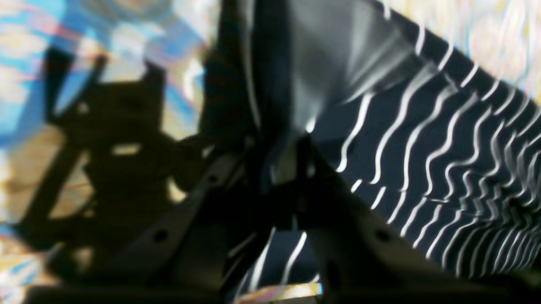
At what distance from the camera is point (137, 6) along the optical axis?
0.360 ft

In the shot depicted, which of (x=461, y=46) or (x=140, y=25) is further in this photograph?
(x=461, y=46)

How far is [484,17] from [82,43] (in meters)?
0.26

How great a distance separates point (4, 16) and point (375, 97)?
0.18 m

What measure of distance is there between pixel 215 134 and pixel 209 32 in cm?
5.0

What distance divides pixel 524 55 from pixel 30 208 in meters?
0.37

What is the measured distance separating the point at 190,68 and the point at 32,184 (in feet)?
0.30

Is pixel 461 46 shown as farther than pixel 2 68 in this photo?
Yes

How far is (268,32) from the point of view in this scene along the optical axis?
118 millimetres

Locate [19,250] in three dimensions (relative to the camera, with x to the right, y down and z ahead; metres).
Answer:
(-0.128, 0.050, 0.126)

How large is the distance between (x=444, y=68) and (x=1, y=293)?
0.30 m

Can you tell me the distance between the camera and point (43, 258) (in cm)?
13.0

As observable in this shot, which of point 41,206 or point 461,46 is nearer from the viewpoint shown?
point 41,206

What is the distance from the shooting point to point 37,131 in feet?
0.37

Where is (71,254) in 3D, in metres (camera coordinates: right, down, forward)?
(-0.106, 0.055, 0.133)

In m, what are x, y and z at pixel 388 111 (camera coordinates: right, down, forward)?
(0.079, -0.027, 0.163)

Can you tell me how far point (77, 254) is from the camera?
5.26 inches

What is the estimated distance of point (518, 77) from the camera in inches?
8.48

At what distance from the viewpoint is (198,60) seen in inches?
4.82

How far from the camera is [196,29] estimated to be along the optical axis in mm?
118

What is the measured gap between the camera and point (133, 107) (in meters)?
0.12
